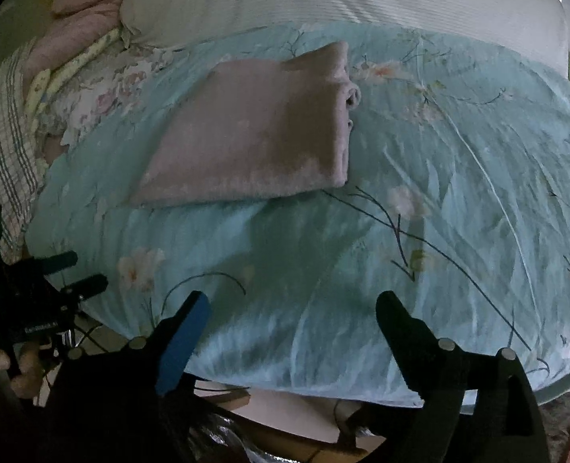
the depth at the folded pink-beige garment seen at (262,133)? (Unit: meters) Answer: 0.214 m
